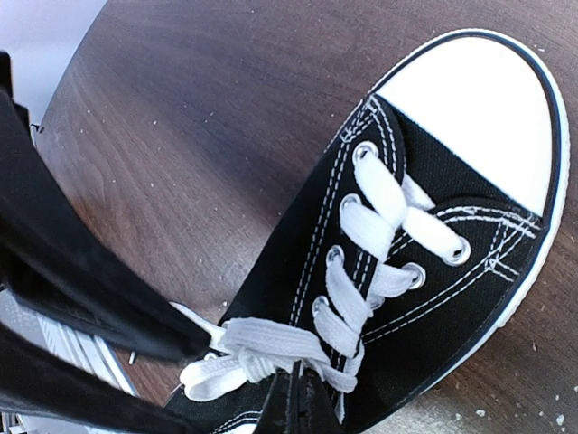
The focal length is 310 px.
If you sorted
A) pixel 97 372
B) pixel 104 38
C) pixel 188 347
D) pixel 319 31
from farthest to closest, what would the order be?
pixel 104 38
pixel 97 372
pixel 319 31
pixel 188 347

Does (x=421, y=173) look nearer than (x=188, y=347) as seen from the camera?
No

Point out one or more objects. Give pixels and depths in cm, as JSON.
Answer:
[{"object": "shoe", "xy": [452, 298], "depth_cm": 8.4}]

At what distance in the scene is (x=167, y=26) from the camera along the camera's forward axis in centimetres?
22.2

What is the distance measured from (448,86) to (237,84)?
0.418 feet

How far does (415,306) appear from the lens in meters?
0.089

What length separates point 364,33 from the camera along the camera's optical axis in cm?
13.9

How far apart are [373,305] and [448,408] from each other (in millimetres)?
69

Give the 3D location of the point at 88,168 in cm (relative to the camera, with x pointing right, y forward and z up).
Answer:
(-19.6, 24.7, 4.5)

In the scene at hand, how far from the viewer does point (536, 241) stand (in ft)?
0.240

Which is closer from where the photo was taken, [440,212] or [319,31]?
[440,212]

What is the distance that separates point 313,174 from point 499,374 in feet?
0.364

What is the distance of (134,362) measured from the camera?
0.605 feet

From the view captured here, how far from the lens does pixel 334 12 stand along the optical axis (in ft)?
0.486

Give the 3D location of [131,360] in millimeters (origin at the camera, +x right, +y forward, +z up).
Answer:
(-117, 183, -105)

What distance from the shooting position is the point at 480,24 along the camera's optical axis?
11.1cm

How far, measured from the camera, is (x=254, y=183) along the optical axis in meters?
0.156

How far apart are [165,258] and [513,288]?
0.180 metres
